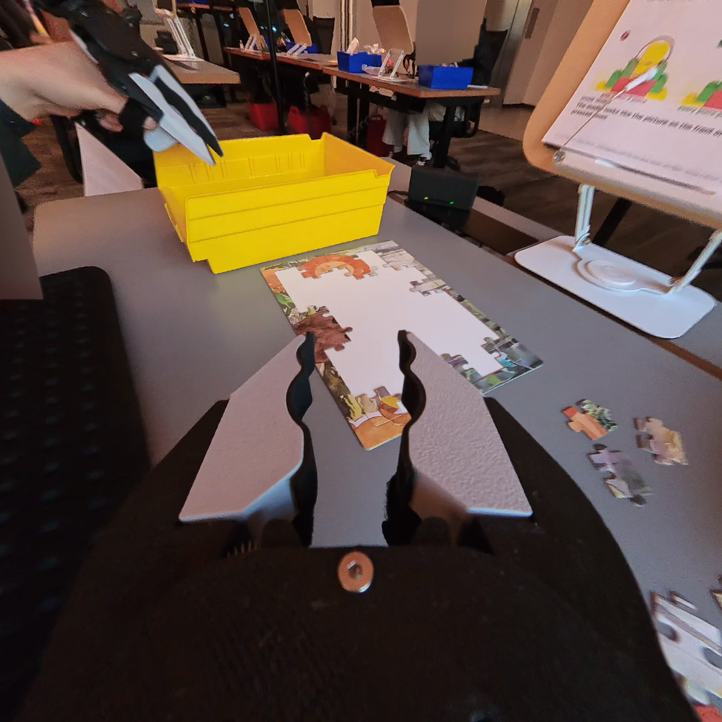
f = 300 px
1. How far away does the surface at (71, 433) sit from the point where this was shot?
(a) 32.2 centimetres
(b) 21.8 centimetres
b
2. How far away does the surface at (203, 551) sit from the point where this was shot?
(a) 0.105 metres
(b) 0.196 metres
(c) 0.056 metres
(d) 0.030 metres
c
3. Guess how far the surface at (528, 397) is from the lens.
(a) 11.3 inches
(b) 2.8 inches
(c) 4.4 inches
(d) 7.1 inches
a
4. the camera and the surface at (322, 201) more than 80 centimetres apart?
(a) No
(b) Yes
a
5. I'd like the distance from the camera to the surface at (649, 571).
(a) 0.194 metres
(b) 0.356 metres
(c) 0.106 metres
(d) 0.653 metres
a
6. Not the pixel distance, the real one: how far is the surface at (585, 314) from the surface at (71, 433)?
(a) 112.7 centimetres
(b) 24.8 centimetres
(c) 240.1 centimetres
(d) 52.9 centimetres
d
